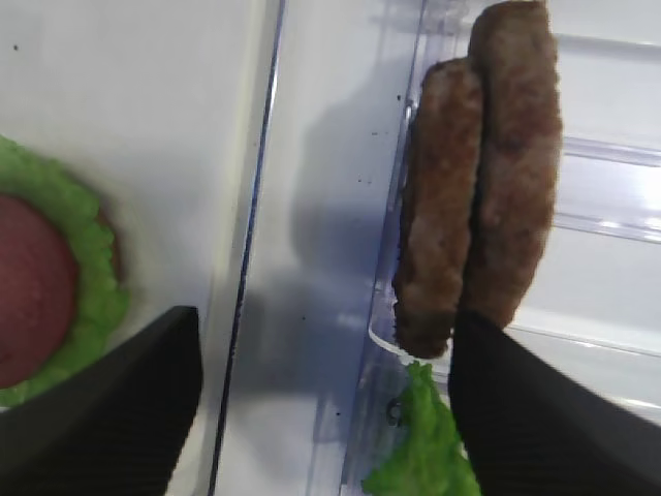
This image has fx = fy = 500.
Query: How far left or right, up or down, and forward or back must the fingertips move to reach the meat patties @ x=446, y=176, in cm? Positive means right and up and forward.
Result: [3, 4, 1]
